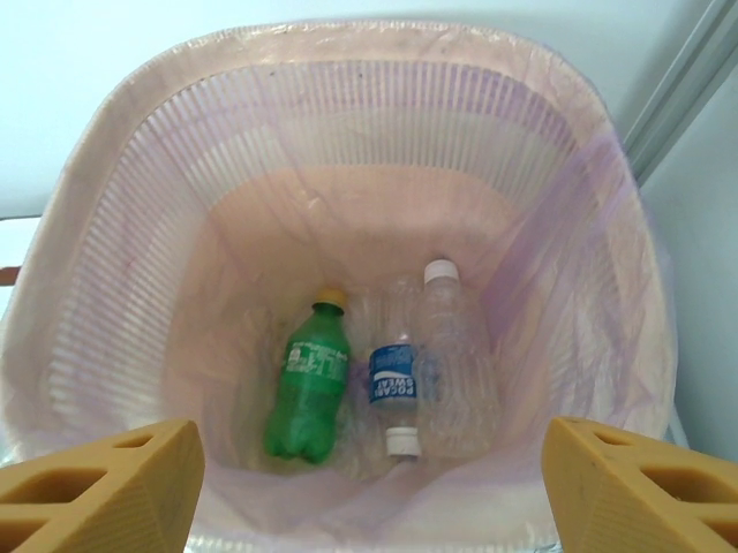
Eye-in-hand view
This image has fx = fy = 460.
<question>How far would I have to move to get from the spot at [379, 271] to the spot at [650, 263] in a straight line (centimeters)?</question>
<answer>Best guess: 28.2 centimeters.</answer>
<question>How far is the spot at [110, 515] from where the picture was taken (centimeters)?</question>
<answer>About 6.3 centimeters.</answer>
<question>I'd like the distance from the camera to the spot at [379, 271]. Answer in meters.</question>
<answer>I'd say 0.433 meters.</answer>
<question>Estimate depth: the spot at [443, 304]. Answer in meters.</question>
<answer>Around 0.371 meters.</answer>
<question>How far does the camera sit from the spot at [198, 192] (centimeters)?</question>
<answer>It's roughly 29.5 centimeters from the lens.</answer>
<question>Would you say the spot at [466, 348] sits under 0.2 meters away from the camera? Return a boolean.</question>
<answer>False</answer>
